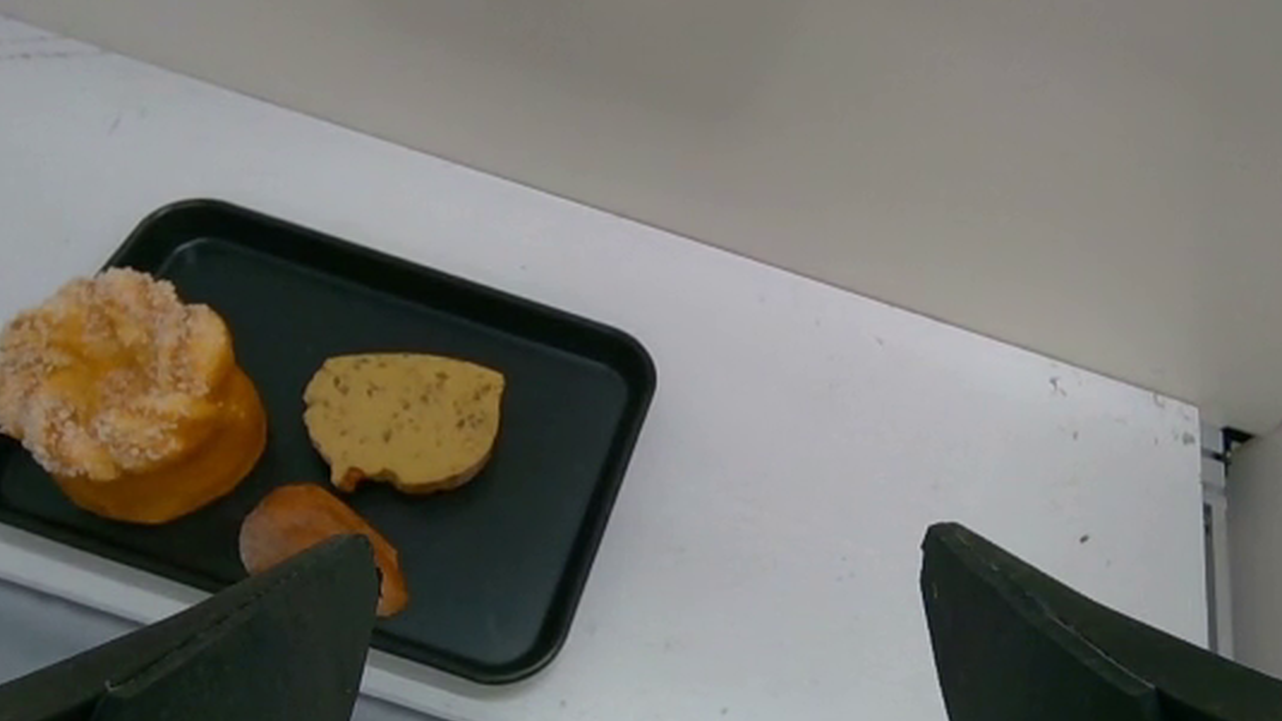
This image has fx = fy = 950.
**Question:** I'm wondering whether the ridged orange pastry near (118, 384) is less wide than 240 mm.
**Answer:** yes

**Question:** From this photo, how wide is the bread near (406, 420)? Answer in a sentence.
**Answer:** The real-world width of the bread near (406, 420) is close to 107 mm.

**Question:** What's the depth of the black tray in this frame? Answer in a sentence.
**Answer:** The black tray sits 538 mm from the camera.

